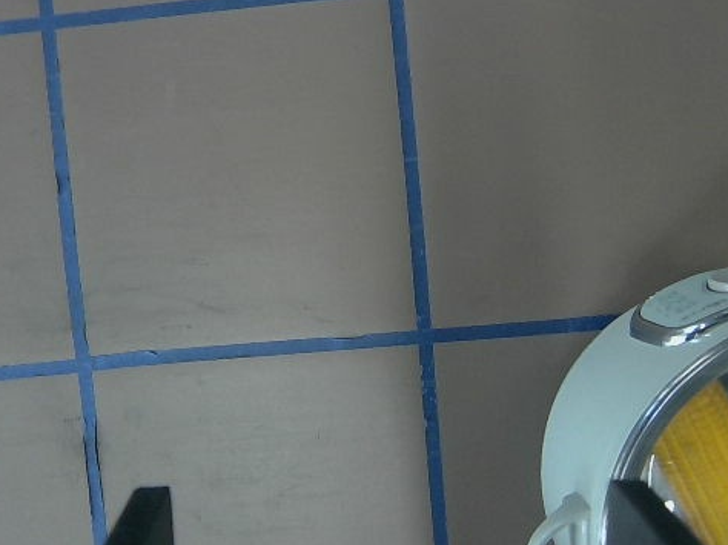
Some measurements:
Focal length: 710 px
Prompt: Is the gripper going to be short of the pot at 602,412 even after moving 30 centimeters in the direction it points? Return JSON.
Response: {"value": false}

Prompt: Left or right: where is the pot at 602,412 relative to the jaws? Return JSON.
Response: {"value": "right"}

